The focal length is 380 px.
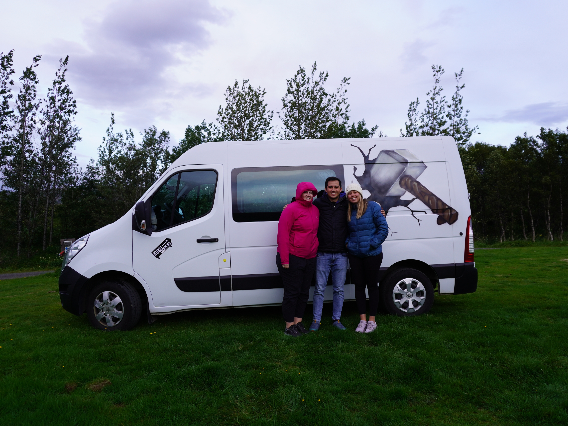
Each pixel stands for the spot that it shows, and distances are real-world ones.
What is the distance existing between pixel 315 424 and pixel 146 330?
3128mm

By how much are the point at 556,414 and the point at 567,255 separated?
511 inches

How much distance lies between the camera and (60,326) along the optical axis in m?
5.38

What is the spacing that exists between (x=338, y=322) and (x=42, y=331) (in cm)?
390

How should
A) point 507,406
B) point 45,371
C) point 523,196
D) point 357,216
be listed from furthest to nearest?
1. point 523,196
2. point 357,216
3. point 45,371
4. point 507,406

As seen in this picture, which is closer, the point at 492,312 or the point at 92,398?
the point at 92,398

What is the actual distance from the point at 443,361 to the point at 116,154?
2431 cm

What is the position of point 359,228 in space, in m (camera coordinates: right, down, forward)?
(0.91, 0.19, 4.64)

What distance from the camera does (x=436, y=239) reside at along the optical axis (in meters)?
5.18

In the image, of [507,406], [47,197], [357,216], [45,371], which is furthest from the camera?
[47,197]

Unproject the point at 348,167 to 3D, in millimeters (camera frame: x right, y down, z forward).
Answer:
(885, -615, 5206)

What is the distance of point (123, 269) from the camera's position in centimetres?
494

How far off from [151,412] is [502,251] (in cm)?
1636

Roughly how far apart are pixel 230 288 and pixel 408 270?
2411mm

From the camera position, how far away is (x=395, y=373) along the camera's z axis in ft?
11.2

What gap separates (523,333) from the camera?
4376 mm

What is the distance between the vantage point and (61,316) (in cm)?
608

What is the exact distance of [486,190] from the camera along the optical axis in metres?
37.6

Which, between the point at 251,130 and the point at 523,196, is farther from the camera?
the point at 523,196

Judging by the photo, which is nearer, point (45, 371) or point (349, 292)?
point (45, 371)

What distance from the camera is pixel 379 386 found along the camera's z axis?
3149 millimetres

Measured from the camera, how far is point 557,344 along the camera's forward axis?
13.0 ft

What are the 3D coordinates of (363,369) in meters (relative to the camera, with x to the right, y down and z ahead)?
(0.73, 1.44, 3.53)
